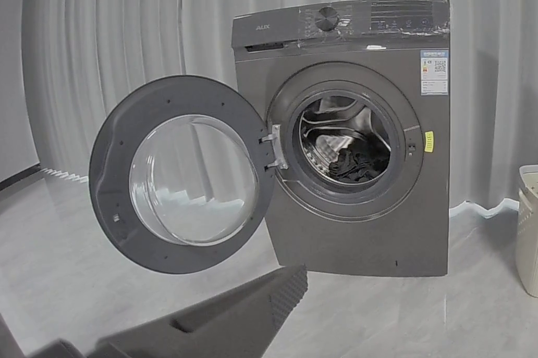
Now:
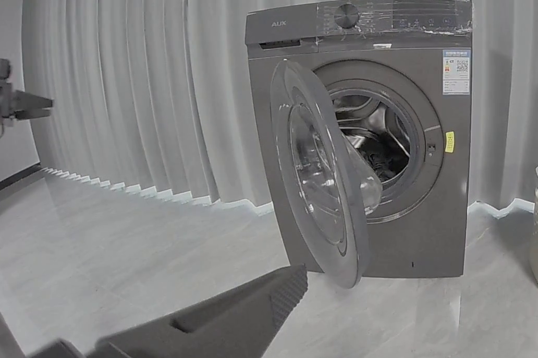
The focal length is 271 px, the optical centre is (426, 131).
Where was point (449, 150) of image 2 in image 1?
[429, 149]
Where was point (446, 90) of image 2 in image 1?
[424, 91]
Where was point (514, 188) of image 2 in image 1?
[503, 188]
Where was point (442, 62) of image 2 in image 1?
[420, 63]
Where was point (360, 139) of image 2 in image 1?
[348, 139]
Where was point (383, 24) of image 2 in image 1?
[361, 26]
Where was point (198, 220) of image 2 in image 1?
[193, 219]
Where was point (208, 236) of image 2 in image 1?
[202, 235]
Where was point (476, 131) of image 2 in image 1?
[460, 131]
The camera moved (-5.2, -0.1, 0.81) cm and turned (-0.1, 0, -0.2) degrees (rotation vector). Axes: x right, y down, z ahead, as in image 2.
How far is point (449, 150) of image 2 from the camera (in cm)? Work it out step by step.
Match in image 1: (429, 149)
Lens distortion: small
Corrected for the turn = (429, 149) rotated by (0.1, 0, 0.2) degrees = (429, 149)
Shift in x = 429 − 449 = -20 px
Pixels from centre = 429 − 426 = 3 px
Depth = (focal length × move right − pixels from centre × move ahead) / shift = (271 × (-5.2) − 3 × 0.81) / (-20) = (-1409.2 − 2.43) / (-20) = -1411.63 / (-20) = 70.6 cm
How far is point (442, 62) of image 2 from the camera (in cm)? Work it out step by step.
Match in image 1: (420, 63)
Lens distortion: small
Corrected for the turn = (420, 63) rotated by (0.1, 0, 0.2) degrees = (420, 62)
Shift in x = 420 − 442 = -22 px
Pixels from centre = 420 − 426 = -6 px
Depth = (focal length × move right − pixels from centre × move ahead) / shift = (271 × (-5.2) − (-6) × 0.81) / (-22) = (-1409.2 − (-4.86)) / (-22) = -1404.34 / (-22) = 63.8 cm
